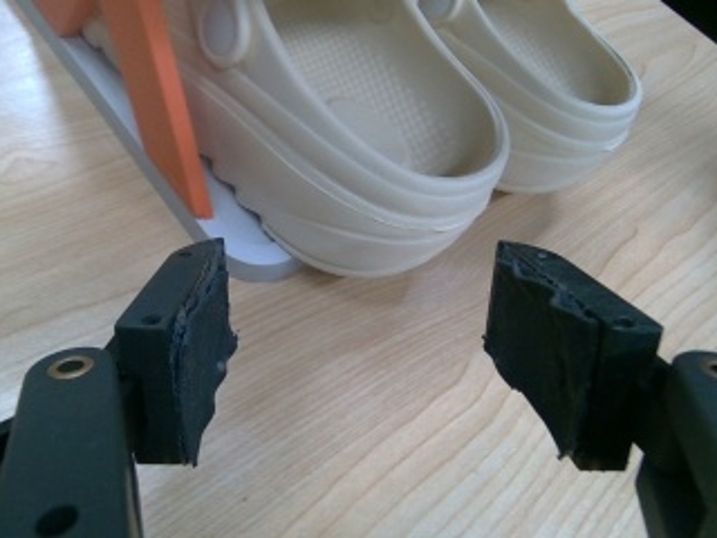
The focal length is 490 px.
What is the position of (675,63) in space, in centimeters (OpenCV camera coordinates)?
(26.9, -17.5, 44.0)

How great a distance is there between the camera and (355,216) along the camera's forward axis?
0.505 ft

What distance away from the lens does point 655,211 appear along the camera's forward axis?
1.008 feet

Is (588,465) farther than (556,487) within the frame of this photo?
No

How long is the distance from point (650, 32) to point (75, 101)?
1.590ft

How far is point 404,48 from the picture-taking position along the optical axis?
19.4 centimetres

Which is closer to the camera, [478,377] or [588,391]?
[588,391]

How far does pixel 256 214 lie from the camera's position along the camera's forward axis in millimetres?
186

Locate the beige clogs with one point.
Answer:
(364, 135)

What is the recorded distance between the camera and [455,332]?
20.5cm

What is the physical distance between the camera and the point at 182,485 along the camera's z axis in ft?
0.454

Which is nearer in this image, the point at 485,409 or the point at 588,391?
the point at 588,391

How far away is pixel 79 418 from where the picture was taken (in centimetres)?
5.7

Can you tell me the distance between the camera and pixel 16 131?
17.8 centimetres

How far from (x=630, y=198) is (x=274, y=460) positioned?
263mm

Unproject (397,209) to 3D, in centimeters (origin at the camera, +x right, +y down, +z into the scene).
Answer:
(1.2, -1.8, 15.2)

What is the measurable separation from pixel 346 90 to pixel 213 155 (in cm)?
5.8

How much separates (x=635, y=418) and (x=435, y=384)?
0.373ft
